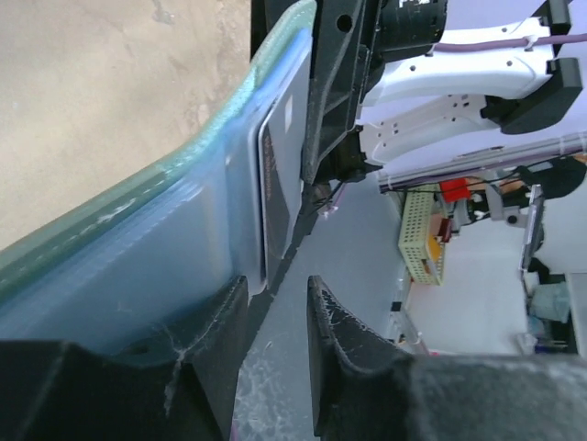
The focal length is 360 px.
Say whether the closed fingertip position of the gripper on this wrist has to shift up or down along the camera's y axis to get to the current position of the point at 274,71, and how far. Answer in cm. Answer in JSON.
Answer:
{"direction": "up", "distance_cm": 7.6}

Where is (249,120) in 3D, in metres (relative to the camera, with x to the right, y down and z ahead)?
(-0.015, -0.032, 0.110)

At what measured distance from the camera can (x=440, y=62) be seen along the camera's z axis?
0.334 m

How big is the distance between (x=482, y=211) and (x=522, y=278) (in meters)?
1.777

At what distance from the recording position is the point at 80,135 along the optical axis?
360 millimetres

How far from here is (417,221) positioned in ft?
3.438

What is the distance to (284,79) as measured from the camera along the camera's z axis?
0.399 feet

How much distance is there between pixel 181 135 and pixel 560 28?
1.412 ft

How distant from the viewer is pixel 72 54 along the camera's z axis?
365 millimetres

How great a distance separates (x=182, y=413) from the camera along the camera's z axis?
0.071 m

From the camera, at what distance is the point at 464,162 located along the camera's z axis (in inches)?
34.54

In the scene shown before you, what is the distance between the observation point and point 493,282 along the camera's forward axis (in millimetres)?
2942

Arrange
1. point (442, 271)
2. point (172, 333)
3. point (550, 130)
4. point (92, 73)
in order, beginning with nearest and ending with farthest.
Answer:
point (172, 333) → point (92, 73) → point (550, 130) → point (442, 271)

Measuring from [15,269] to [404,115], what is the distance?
1.722 ft

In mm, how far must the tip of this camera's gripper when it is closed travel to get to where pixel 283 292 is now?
446

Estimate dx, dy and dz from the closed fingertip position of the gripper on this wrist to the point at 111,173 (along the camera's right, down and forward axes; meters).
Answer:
(-0.193, -0.079, 0.234)

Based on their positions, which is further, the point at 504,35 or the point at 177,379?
the point at 504,35

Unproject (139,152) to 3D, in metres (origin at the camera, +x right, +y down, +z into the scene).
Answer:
(-0.185, -0.083, 0.414)

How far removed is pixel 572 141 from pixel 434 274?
1.570ft

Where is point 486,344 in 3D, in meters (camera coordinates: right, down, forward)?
(1.401, 0.893, 2.627)

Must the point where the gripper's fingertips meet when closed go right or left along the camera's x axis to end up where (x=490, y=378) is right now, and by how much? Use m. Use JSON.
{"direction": "right", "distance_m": 0.026}

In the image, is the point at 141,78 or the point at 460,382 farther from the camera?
the point at 141,78

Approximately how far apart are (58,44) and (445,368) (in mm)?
454

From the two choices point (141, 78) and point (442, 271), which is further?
point (442, 271)

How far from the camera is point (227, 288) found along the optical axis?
0.130m

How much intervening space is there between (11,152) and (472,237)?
3576 mm

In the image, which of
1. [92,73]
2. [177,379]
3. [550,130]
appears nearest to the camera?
[177,379]
